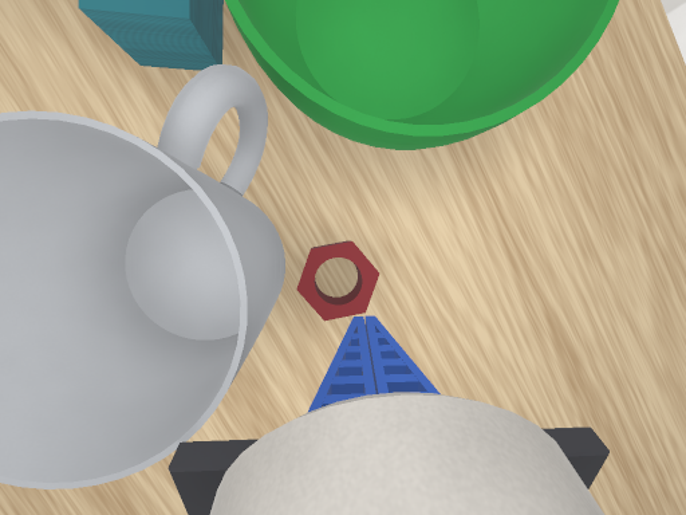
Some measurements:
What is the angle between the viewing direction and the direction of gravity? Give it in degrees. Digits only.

6

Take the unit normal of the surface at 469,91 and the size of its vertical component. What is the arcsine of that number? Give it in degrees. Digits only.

43

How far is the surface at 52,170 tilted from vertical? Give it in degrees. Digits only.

1

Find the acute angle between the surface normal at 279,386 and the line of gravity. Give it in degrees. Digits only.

0

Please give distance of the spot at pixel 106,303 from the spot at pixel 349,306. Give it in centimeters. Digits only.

9.8

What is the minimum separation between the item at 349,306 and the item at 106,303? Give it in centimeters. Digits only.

0.7

